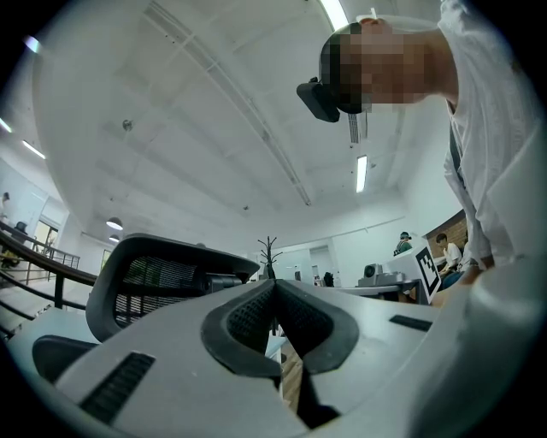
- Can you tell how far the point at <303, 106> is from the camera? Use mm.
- Around 2129mm.
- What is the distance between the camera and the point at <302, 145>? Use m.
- That's 3.020m.
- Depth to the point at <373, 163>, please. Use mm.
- That's 3184mm.
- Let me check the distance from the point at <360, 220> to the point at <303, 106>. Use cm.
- Close to 415.4cm.
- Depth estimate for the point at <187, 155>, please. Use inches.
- About 120.3in.
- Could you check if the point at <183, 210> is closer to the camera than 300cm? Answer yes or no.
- no
